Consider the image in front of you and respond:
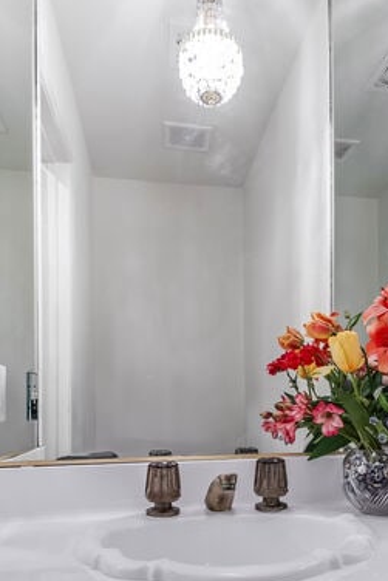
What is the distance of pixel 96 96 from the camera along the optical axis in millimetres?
1351

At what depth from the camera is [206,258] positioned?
1280mm

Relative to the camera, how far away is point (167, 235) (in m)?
1.28

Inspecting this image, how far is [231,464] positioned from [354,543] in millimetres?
412

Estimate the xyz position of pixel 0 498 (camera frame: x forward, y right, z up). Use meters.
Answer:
(1.10, -0.38, -0.41)

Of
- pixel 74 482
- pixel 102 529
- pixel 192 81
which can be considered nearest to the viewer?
pixel 102 529

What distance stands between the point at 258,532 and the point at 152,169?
31.8 inches

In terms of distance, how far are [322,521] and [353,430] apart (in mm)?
204

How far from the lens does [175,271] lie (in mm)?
1271

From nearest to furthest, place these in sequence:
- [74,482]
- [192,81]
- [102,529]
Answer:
[102,529] → [74,482] → [192,81]

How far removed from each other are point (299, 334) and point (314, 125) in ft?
1.70

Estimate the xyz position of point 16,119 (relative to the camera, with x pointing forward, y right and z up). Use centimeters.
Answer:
(128, -36, 34)

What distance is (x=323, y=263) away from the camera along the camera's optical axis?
4.40 ft

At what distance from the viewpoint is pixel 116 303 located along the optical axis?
4.09ft

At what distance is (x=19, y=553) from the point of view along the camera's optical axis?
821 mm

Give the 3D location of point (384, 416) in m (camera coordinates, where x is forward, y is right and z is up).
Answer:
(1.14, 0.41, -0.27)

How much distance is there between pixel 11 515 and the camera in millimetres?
1089

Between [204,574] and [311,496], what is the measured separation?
57 centimetres

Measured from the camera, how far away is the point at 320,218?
1.37 meters

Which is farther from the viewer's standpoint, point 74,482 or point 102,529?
point 74,482

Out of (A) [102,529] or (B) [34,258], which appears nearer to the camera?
(A) [102,529]

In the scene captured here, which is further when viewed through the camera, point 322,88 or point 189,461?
point 322,88

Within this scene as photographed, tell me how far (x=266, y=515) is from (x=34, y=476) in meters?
0.47
